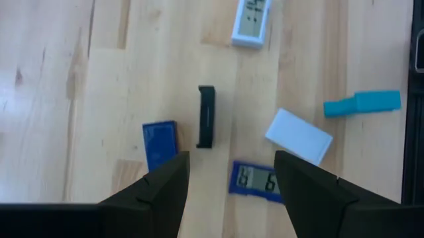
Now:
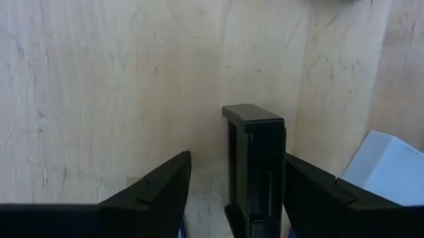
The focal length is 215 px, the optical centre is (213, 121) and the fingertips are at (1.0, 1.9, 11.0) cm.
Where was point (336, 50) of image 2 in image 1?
[253, 69]
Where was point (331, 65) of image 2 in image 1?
[251, 76]
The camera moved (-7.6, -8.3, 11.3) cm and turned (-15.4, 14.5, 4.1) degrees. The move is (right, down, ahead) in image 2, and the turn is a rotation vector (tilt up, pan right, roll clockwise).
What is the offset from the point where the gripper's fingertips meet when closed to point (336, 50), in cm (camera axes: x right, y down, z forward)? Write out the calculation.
Same point in image 1: (253, 69)
Lens distortion: small
With the camera's turn undone = (253, 69) rotated by (15.4, -14.5, -4.1) degrees = (193, 2)
Disparity in x = 193 - 336 = -143 px
Pixels from centre = 193 - 213 = -20 px
Depth = (focal length · move right - pixels from centre · move ahead) / disparity = (215 · (-7.6) - (-20) · 11.3) / (-143) = (-1634 - (-226)) / (-143) = -1408 / (-143) = 9.8 cm
Right of the camera = (x - centre x) · depth / focal length = (336 - 213) · 9.8 / 215 = 5.6 cm
Down from the camera = (y - centre y) · depth / focal length = (50 - 121) · 9.8 / 215 = -3.2 cm
From the fingertips = (right, down, depth) - fingertips = (5.6, -3.2, 9.8) - (1.0, 1.9, 11.0) = (4.6, -5.1, -1.2) cm
Between the fingers? no
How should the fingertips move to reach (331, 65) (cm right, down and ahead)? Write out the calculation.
Same point in image 1: (251, 76)
Lens distortion: small
With the camera's turn undone = (251, 76) rotated by (15.4, -14.5, -4.1) degrees = (191, 10)
Disparity in x = 191 - 331 = -140 px
Pixels from centre = 191 - 213 = -22 px
Depth = (focal length · move right - pixels from centre · move ahead) / disparity = (215 · (-7.6) - (-22) · 11.3) / (-140) = (-1634 - (-248.6)) / (-140) = -1385.4 / (-140) = 9.9 cm
Right of the camera = (x - centre x) · depth / focal length = (331 - 213) · 9.9 / 215 = 5.4 cm
Down from the camera = (y - centre y) · depth / focal length = (65 - 121) · 9.9 / 215 = -2.6 cm
From the fingertips = (right, down, depth) - fingertips = (5.4, -2.6, 9.9) - (1.0, 1.9, 11.0) = (4.4, -4.5, -1.1) cm
Between the fingers? no
